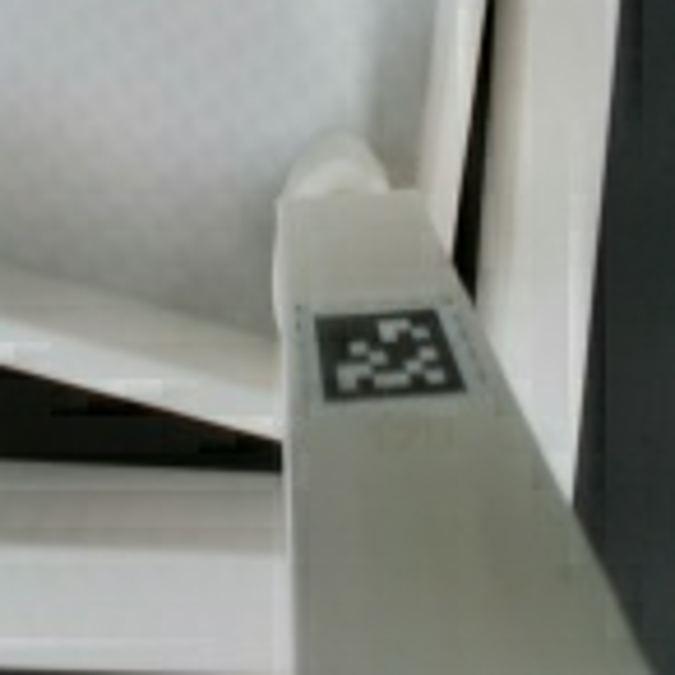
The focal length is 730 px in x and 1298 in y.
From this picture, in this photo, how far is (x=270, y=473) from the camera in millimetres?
209

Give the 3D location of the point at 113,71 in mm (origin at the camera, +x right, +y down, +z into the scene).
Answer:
(-58, -39, 190)

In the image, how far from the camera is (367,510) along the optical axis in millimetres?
83

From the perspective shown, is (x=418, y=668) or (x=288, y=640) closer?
(x=418, y=668)

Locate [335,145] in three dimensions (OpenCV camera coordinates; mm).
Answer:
(-1, -28, 190)

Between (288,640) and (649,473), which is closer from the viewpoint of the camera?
(288,640)

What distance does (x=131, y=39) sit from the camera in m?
0.189

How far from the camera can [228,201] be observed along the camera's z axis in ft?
0.646

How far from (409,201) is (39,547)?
0.348ft

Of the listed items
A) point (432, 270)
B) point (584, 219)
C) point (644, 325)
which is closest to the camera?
point (432, 270)

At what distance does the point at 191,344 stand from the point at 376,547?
118 mm

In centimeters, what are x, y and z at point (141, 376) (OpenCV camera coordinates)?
(-4.8, 0.5, 17.6)

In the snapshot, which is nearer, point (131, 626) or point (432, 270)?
point (432, 270)

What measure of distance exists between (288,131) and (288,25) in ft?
0.050

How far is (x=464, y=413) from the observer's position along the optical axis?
9.6 cm

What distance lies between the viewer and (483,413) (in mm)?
96

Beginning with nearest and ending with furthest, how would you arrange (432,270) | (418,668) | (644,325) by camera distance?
(418,668)
(432,270)
(644,325)

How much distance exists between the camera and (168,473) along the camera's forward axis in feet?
0.674

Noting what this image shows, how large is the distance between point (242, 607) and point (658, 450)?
0.409 feet

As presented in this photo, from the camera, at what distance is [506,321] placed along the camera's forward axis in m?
0.179

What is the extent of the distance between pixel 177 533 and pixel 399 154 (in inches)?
3.22

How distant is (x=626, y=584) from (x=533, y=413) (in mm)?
65

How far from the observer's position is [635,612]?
227 mm
